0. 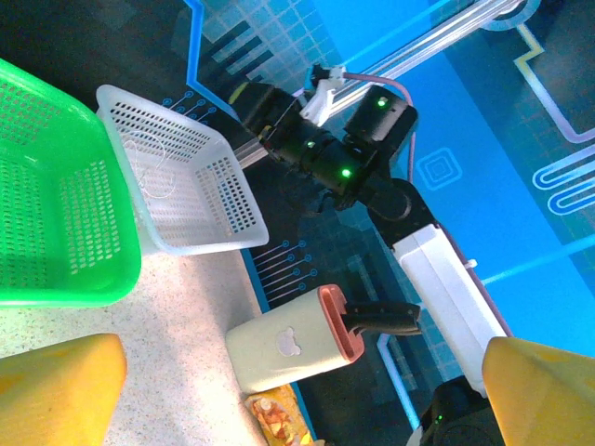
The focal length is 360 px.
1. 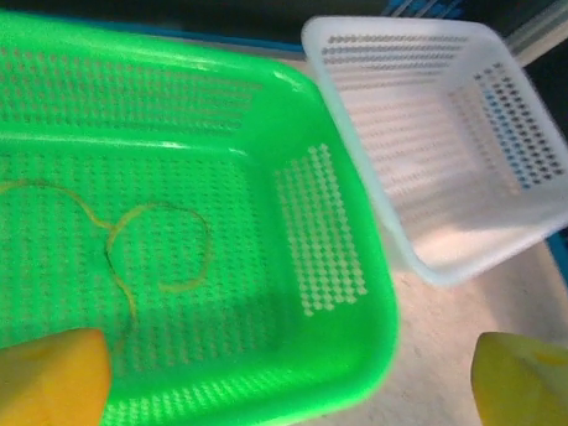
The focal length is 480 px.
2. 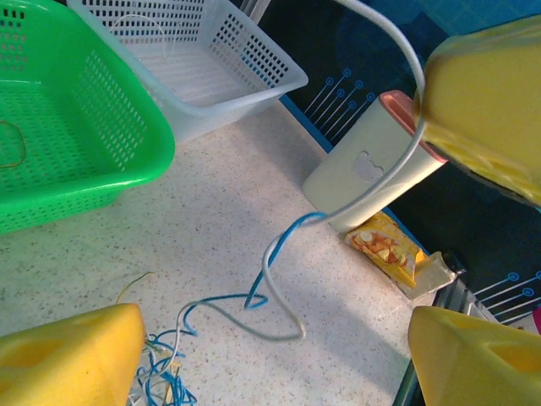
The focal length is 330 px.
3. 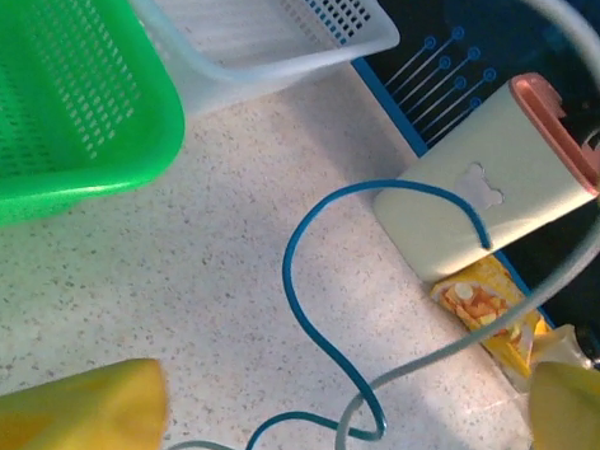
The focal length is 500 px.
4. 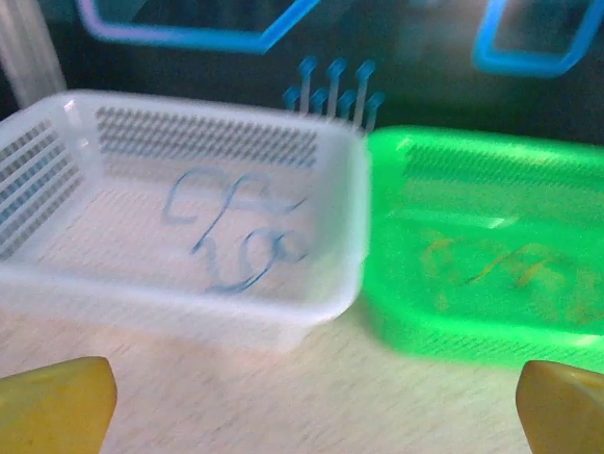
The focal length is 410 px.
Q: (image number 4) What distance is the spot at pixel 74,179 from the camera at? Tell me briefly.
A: It's roughly 46.5 cm from the lens.
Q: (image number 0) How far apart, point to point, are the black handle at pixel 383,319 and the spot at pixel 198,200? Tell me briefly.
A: It comes to 44.3 cm.
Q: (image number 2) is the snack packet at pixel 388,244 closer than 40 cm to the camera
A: No
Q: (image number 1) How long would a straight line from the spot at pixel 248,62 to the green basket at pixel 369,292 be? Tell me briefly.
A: It comes to 20.4 cm.
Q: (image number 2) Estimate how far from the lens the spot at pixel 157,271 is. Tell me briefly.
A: I'd say 35.1 cm.
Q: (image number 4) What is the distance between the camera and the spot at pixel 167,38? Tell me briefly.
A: Looks like 49.8 cm.
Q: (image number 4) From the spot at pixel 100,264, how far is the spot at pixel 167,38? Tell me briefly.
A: I'd say 28.7 cm.
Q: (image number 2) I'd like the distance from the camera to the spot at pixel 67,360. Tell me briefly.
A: Approximately 6.3 cm.
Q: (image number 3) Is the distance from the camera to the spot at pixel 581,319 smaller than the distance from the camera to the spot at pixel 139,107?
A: No
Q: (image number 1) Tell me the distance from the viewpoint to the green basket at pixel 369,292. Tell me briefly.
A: The camera is 36.9 cm from the green basket at pixel 369,292.
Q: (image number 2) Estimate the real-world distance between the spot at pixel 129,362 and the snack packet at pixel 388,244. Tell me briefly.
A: About 50.5 cm, straight-line.
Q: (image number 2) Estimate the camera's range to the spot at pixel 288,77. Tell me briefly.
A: It's about 62.6 cm away.
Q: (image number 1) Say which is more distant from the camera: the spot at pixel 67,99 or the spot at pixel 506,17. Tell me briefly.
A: The spot at pixel 506,17, I'd say.
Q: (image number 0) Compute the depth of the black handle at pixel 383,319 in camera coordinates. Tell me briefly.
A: The camera is 60.5 cm from the black handle at pixel 383,319.
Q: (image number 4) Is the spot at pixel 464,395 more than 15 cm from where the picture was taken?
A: Yes
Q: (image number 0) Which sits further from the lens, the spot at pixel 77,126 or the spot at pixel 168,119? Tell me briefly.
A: The spot at pixel 168,119 is farther.
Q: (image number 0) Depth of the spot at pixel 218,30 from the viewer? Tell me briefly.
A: Roughly 58.0 cm.
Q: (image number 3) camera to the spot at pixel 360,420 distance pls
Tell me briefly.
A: Its depth is about 40.0 cm.
